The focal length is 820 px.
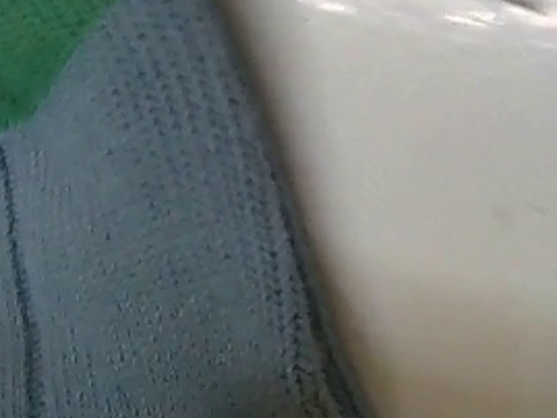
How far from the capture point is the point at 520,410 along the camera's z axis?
0.08 metres

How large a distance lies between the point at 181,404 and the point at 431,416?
30 mm

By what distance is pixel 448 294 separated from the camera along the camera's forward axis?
8.1cm

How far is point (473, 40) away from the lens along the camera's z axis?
0.07 metres

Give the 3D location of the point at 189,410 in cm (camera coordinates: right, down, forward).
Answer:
(-1.1, 2.4, 9.7)

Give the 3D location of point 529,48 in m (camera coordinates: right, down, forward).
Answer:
(0.021, -0.014, 0.071)

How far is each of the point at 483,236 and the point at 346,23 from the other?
2.4cm

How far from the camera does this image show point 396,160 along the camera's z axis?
0.266 feet

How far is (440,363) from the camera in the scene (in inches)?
3.30

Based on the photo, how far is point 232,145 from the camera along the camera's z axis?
86 millimetres

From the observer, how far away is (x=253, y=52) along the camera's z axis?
0.09 metres

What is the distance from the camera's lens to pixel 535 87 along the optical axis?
2.80 inches

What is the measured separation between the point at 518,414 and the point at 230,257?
0.108ft

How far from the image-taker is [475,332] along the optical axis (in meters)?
0.08

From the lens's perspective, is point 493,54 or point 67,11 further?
point 67,11

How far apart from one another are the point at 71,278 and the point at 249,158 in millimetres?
34

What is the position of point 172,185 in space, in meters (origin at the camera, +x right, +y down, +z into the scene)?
(-0.012, -0.003, 0.091)
